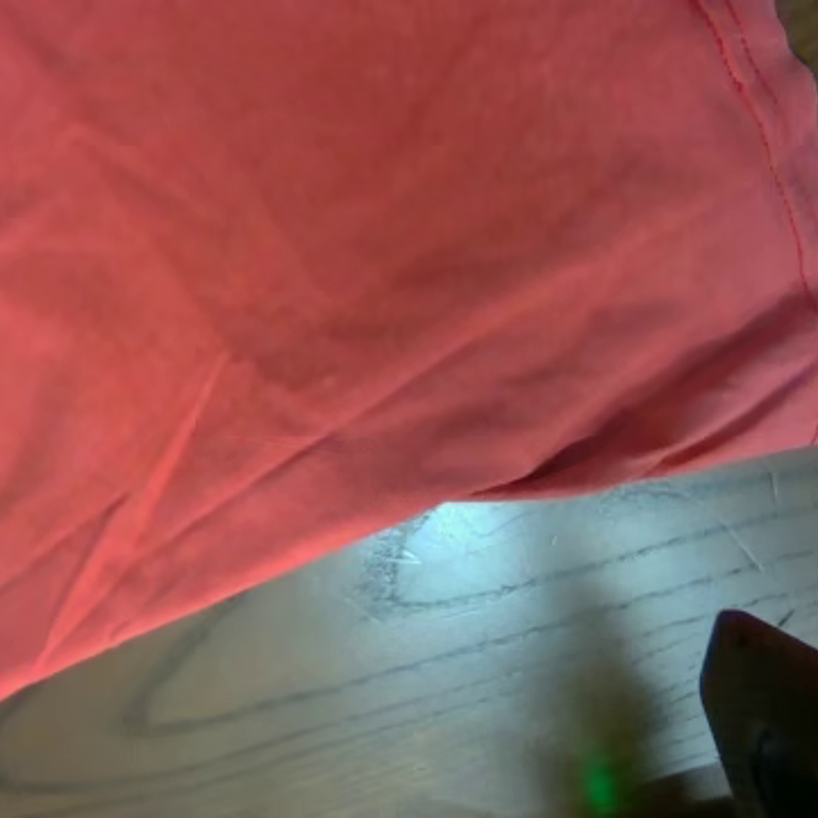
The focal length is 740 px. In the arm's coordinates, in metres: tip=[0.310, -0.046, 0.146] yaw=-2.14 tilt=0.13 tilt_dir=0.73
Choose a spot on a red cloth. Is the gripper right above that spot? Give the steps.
Red cloth: at (126, 287)
Going straight down, the gripper lands at: (396, 327)
Offset right in the image ≈ -0.092 m
Offset up in the image ≈ 0.010 m
Image right, in the arm's axes = (cos(yaw), sin(yaw)) = (cos(-2.14), sin(-2.14)) = (-0.539, -0.842)
Image up, in the arm's axes = (-sin(yaw), cos(yaw)) = (0.842, -0.539)
Move = offset right * image right + offset up * image up = -0.092 * (-0.539, -0.842) + 0.010 * (0.842, -0.539) = (0.058, 0.072) m
Goal = tip + move = (0.310, -0.046) + (0.058, 0.072) = (0.368, 0.026) m
Distance to move = sqrt(0.058^2 + 0.072^2) = 0.092 m
Lined up (within 0.02 m)? 0.092 >= 0.02, so no
